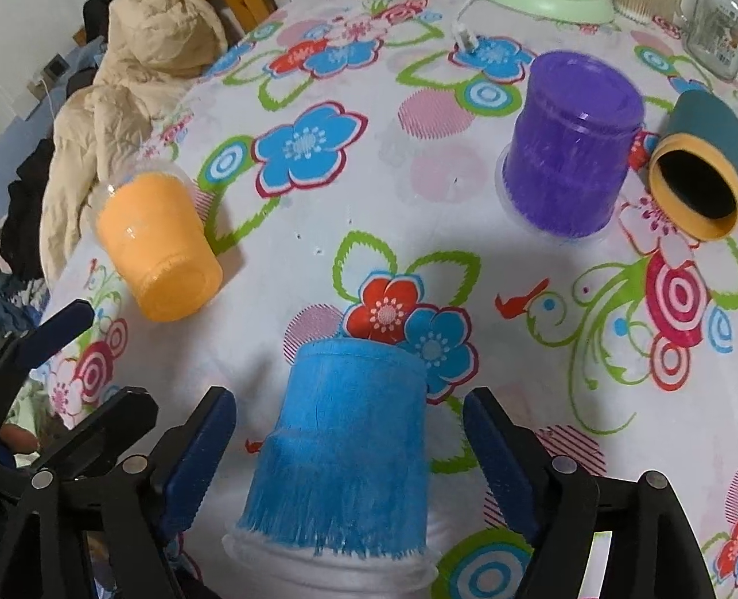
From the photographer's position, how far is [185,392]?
0.601 feet

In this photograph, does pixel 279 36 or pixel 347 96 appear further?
pixel 279 36

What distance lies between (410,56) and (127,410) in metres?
0.315

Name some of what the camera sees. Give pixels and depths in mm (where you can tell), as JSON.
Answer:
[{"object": "tipped teal cup", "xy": [702, 159]}, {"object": "floral tablecloth", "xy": [397, 206], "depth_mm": 196}]

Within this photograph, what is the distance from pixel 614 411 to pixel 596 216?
0.094 meters

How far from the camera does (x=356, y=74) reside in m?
0.255

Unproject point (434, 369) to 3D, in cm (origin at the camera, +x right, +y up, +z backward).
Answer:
(3.1, -3.2, -16.0)

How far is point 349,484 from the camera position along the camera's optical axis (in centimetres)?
9.2

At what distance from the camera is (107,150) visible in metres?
0.353

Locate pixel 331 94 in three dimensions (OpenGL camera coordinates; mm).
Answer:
(-28, 166, -250)

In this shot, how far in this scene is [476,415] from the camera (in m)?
0.105

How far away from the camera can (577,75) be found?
106 millimetres

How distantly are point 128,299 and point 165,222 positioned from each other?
0.320ft

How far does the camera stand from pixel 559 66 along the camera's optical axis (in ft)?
0.358

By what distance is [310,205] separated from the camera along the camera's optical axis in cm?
21.1

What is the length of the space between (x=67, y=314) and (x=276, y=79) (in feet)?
0.888

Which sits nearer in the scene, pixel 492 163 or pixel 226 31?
pixel 492 163

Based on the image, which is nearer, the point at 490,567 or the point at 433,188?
the point at 490,567
